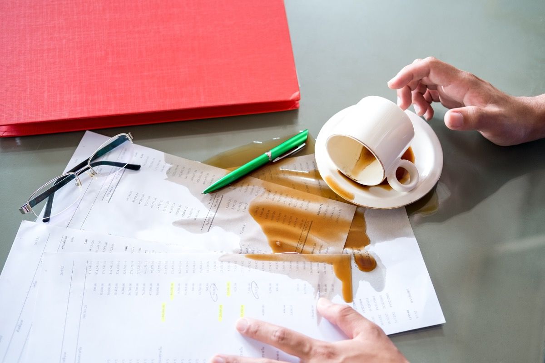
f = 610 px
**Question:** Tell me the distance from the viewpoint to the eyeglasses at (71, 179). (Unit: centimeters)
**Answer:** 66.0

**Question:** Tell me the distance from the viewpoint to the white saucer at (379, 193). (Unit: centimeters)
**Answer:** 64.7

**Question:** Tell me the distance from the viewpoint to the green ballpoint pen at (262, 160). (Unit: centimeters)
**Answer:** 67.1

**Question:** Tell me the distance from the viewpoint to pixel (50, 204). (Unit: centimeters)
**Answer:** 64.6

**Question:** Tell me the distance from the viewpoint to the white coffee cup at (373, 144). (Unit: centimeters)
**Answer:** 59.7

**Question:** Tell me the distance from the viewpoint to pixel (401, 130). (Unit: centimeters)
**Answer:** 60.8

**Question:** Could you estimate how far pixel (37, 42) is from the camera, in centimeters?
**Answer:** 72.3

**Question:** How far from the camera would you say pixel (21, 205) is, in centimeters?
**Answer:** 65.1

